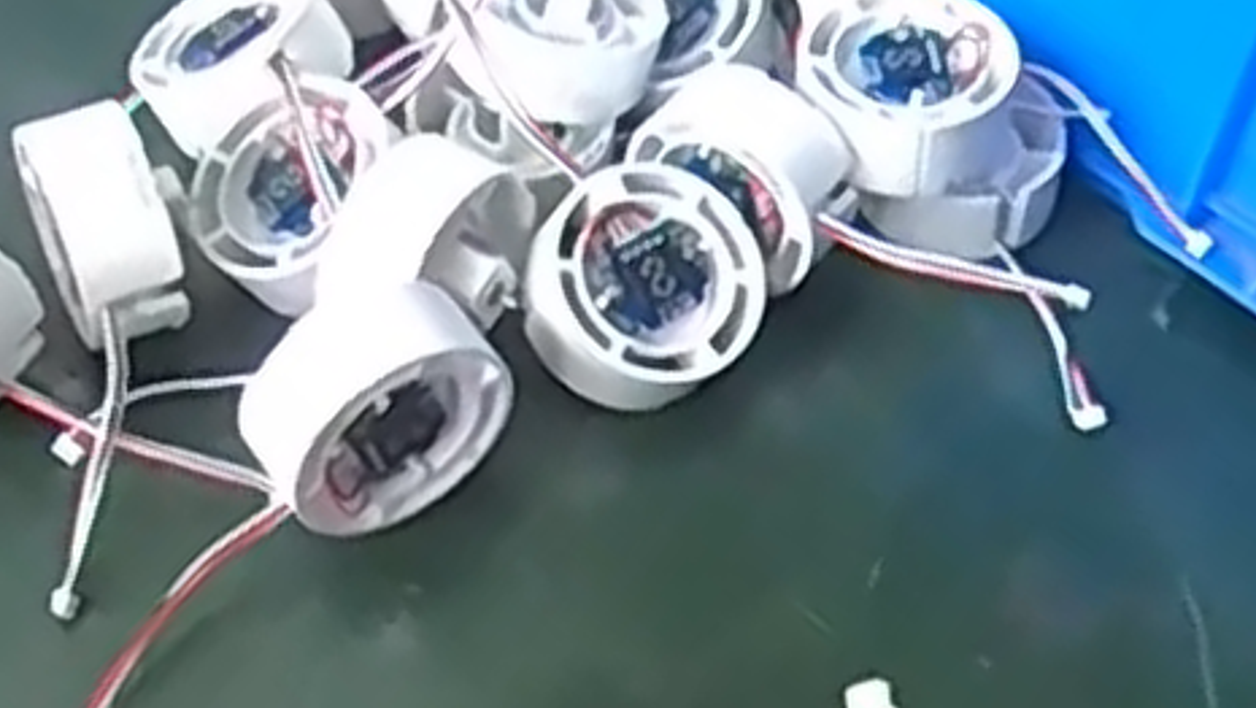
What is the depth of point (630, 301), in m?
0.41
